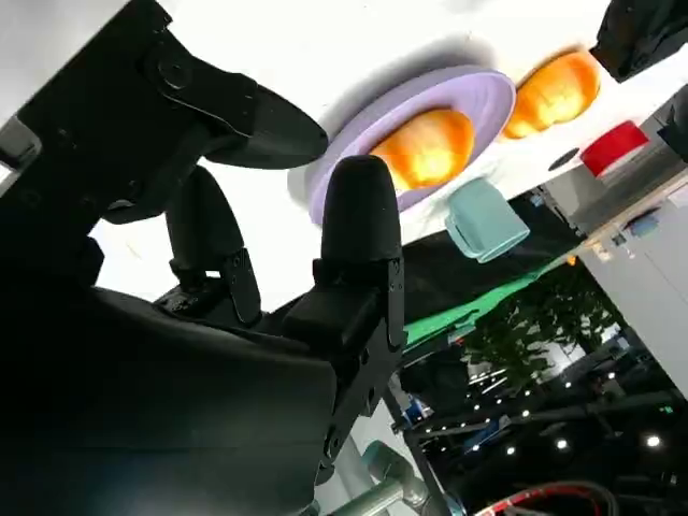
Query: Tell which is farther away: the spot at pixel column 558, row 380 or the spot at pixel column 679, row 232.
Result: the spot at pixel column 558, row 380
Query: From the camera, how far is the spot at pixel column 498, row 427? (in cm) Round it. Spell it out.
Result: four hundred seventy-eight centimetres
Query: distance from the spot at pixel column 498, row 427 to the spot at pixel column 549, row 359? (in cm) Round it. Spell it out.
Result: one hundred eight centimetres
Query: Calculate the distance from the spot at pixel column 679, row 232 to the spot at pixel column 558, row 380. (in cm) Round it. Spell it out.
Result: three hundred five centimetres
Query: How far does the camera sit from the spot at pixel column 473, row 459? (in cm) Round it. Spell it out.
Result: four hundred eighty-five centimetres
